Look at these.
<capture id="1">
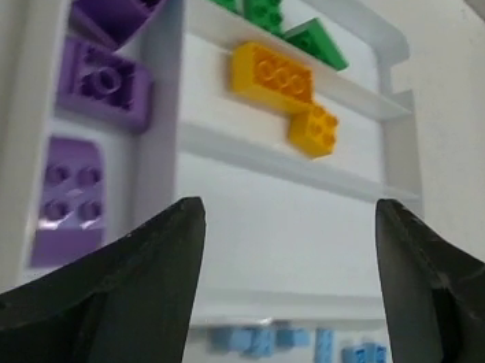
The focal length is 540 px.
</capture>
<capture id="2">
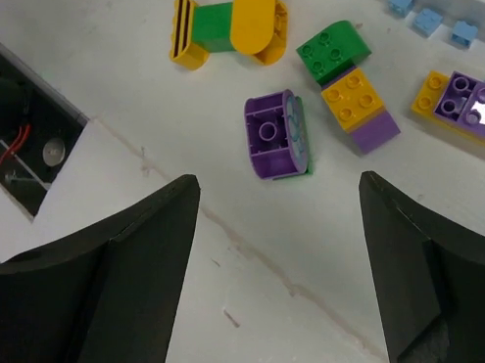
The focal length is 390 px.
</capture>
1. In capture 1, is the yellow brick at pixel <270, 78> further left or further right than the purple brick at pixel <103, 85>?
Right.
